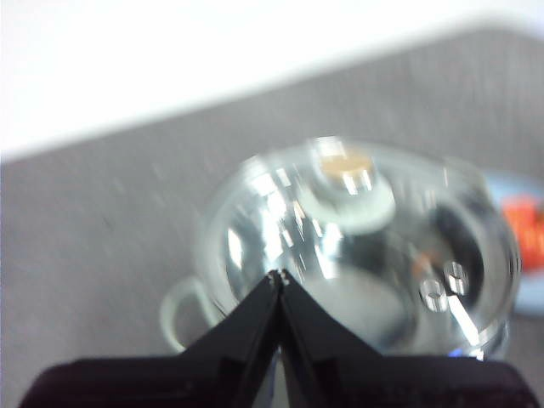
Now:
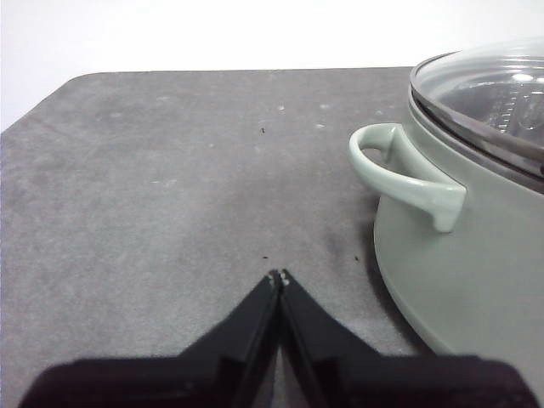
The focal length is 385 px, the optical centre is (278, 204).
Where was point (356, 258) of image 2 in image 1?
hidden
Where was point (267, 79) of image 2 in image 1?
[100, 153]
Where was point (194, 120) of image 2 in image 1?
[35, 231]
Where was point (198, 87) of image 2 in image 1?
[30, 184]
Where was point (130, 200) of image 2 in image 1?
out of view
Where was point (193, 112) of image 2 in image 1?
[32, 221]
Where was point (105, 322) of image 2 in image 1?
out of view
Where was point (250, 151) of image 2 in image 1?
[100, 255]
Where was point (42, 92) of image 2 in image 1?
out of view
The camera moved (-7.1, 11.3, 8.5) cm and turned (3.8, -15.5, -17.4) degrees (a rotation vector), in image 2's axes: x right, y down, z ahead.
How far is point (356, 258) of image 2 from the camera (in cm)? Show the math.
Same point in image 1: hidden, so can't triangulate
Depth by eye: about 30.7 cm
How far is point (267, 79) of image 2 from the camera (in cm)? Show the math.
Same point in image 1: (100, 153)
Lens distortion: small
Corrected for the turn = (100, 153) rotated by (-3.8, 15.5, 17.4) degrees = (232, 150)
Parallax in y = 150 - 79 = 71 px
Pixels from centre = 150 - 204 = -54 px
Depth = (focal length * move down - pixels from centre * move ahead) / parallax = (385 * 11.3 - (-54) * 8.5) / 71 = (4350.5 - (-459)) / 71 = 4809.5 / 71 = 67.7 cm
